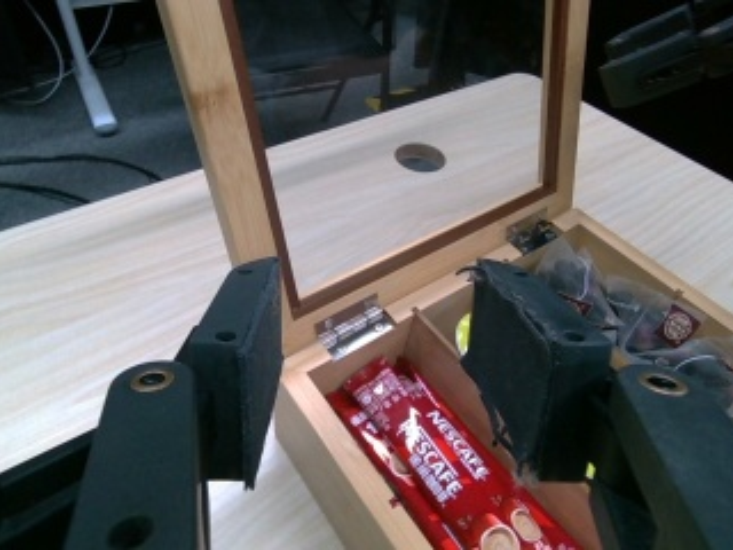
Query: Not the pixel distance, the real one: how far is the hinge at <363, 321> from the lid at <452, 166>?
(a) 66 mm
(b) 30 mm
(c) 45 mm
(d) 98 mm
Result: (d)
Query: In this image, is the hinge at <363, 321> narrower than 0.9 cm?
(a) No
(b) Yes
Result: (a)
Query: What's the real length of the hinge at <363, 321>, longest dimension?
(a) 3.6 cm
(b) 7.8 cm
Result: (a)
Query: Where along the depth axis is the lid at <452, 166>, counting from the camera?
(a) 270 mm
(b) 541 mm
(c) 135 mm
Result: (a)
